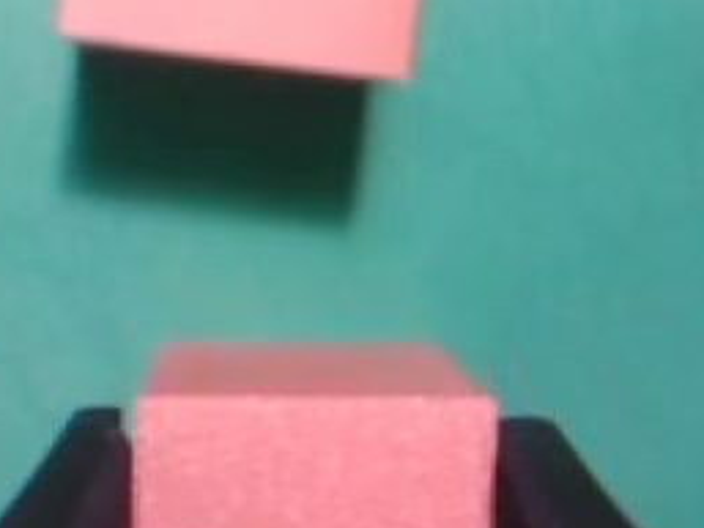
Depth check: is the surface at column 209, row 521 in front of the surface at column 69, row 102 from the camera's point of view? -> Yes
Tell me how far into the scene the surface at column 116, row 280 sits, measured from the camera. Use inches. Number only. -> 5.4
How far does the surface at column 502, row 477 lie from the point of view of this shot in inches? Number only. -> 4.4
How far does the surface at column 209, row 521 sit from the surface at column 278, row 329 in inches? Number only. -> 1.3
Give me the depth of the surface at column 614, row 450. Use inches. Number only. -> 5.8
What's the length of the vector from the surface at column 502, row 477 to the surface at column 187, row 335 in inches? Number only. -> 1.6
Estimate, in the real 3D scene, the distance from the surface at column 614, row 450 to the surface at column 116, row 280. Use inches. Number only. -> 2.2
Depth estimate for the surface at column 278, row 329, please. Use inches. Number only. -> 5.5
